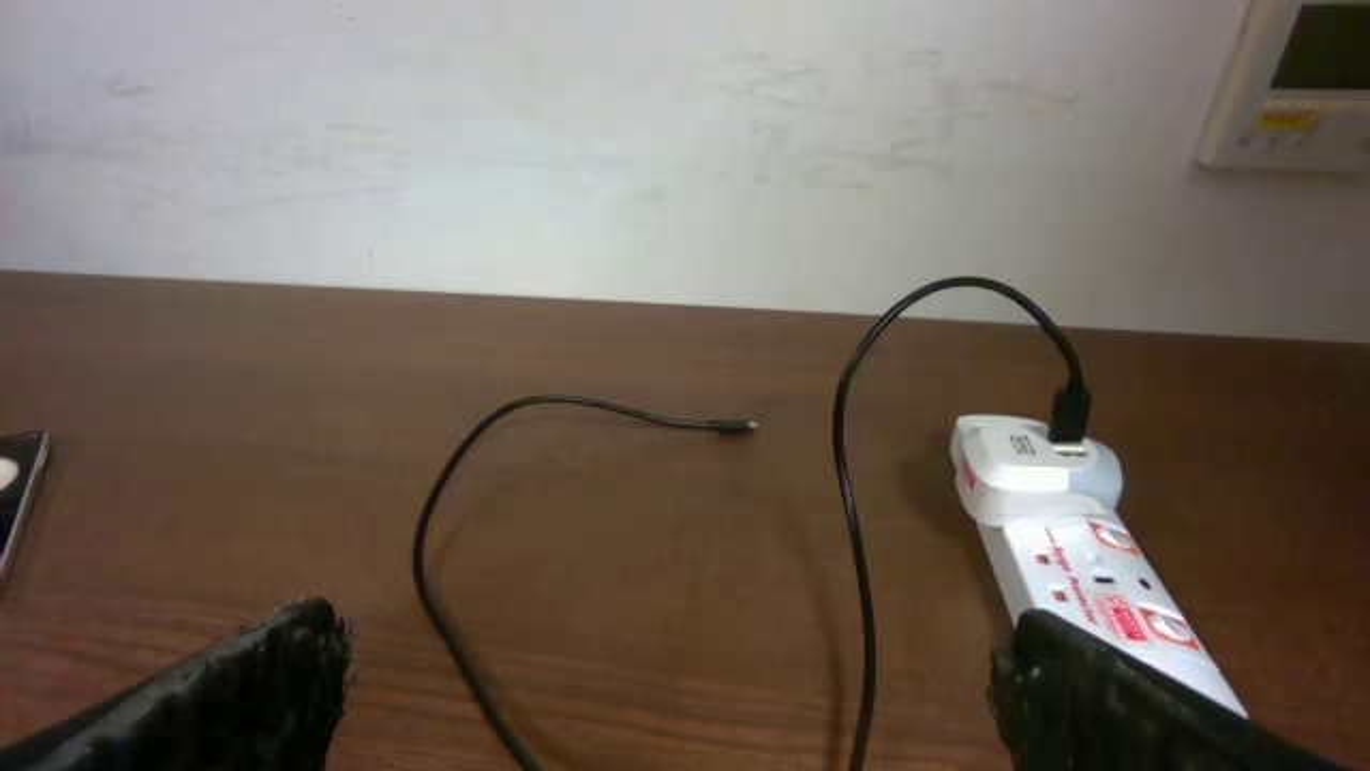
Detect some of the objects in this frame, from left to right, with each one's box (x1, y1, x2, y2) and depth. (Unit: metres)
black usb cable: [413, 276, 1090, 771]; 0.334 m
white power strip: [950, 415, 1246, 715]; 0.333 m
white wall control panel: [1197, 0, 1370, 171]; 0.501 m

